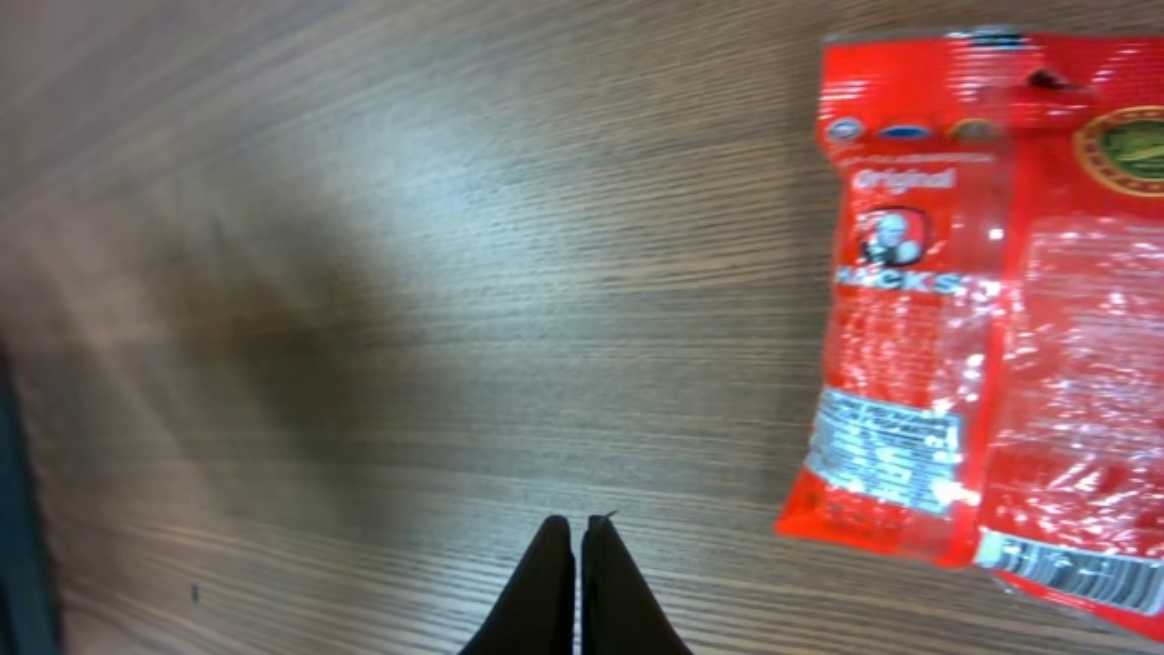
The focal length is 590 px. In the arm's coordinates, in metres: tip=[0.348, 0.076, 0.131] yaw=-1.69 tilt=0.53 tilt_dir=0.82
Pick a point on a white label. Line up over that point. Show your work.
White label: pixel (886, 446)
Spot straight below the gripper: (737, 376)
Offset right in the image ≈ 0.049 m
Offset up in the image ≈ -0.009 m
Image right, in the arm's axes = (cos(yaw), sin(yaw)) = (cos(-1.69), sin(-1.69)) = (-0.119, -0.993)
Image up, in the arm's axes = (-sin(yaw), cos(yaw)) = (0.993, -0.119)
Move = offset right × image right + offset up × image up = 0.049 × (-0.119, -0.993) + (-0.009) × (0.993, -0.119) = (-0.015, -0.048) m
Target = tip + move = (0.348, 0.076) + (-0.015, -0.048) = (0.333, 0.028) m
Length of the move = √((-0.015)² + (-0.048)²) = 0.050 m
Lined up before moving (within 0.02 m)? 0.050 ≥ 0.02, so no
